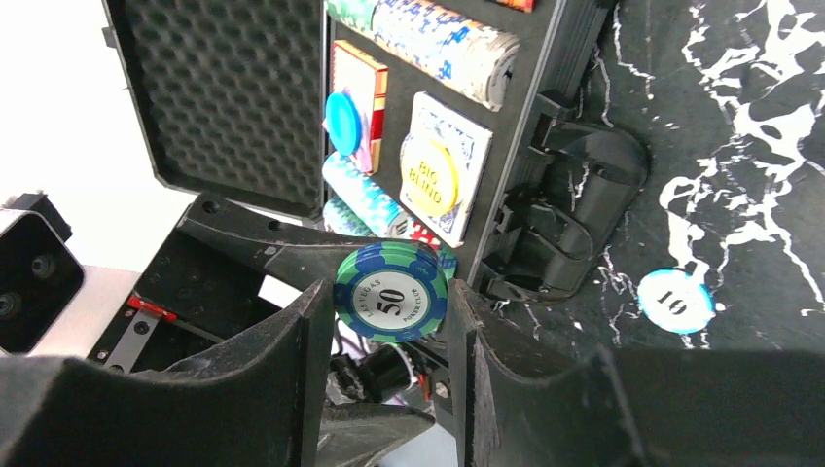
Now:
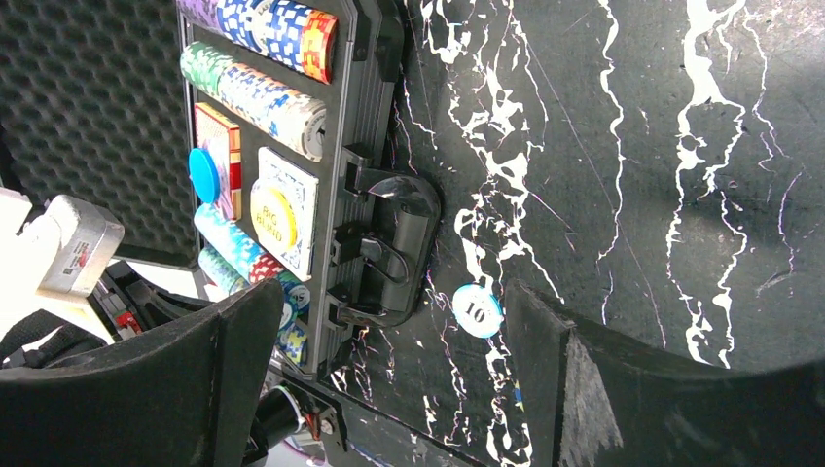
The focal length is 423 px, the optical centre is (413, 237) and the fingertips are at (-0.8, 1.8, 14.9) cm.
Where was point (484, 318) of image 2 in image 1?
[684, 311]
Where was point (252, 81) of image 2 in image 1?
[419, 11]
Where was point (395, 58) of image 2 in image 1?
out of view
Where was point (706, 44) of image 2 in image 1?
out of view
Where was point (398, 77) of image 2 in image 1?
[613, 2]
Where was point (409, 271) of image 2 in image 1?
[593, 248]
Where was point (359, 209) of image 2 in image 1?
[532, 170]
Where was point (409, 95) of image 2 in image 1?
[620, 27]
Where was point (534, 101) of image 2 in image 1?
out of view
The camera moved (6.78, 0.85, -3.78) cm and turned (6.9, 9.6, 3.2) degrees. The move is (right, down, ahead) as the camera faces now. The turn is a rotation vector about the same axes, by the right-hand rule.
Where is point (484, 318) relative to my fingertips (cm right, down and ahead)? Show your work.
In image 1: (684, 311)
Lens distortion: small
Without the rotation = (684, 311) rotated by (-6.9, -9.6, -3.2) degrees = (603, 343)
Shift in x = 603 - 484 = 119 px
Pixels from centre = 603 - 413 = 190 px
Depth = (focal length * move right - pixels from centre * move ahead) / shift = (423 * 6.78 - 190 * (-3.78)) / 119 = (2867.94 - (-718.2)) / 119 = 3586.14 / 119 = 30.1 cm
Right of the camera = (x - centre x) * depth / focal length = (484 - 413) * 30.1 / 423 = 5.1 cm
Down from the camera = (y - centre y) * depth / focal length = (318 - 237) * 30.1 / 423 = 5.8 cm
Offset = (right, down, depth) - fingertips = (5.1, 5.8, 30.1) - (-0.8, 1.8, 14.9) = (5.9, 4.0, 15.2) cm
Between the fingers? no
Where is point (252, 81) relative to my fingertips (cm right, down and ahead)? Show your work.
In image 1: (419, 11)
Lens distortion: small
Without the rotation = (419, 11) rotated by (-6.9, -9.6, -3.2) degrees = (338, 72)
Shift in x = 338 - 252 = 86 px
Pixels from centre = 338 - 413 = -75 px
Depth = (focal length * move right - pixels from centre * move ahead) / shift = (423 * 6.78 - (-75) * (-3.78)) / 86 = (2867.94 - 283.5) / 86 = 2584.44 / 86 = 30.1 cm
Right of the camera = (x - centre x) * depth / focal length = (252 - 413) * 30.1 / 423 = -11.5 cm
Down from the camera = (y - centre y) * depth / focal length = (81 - 237) * 30.1 / 423 = -11.1 cm
Offset = (right, down, depth) - fingertips = (-11.5, -11.1, 30.1) - (-0.8, 1.8, 14.9) = (-10.7, -12.9, 15.2) cm
Between the fingers? no
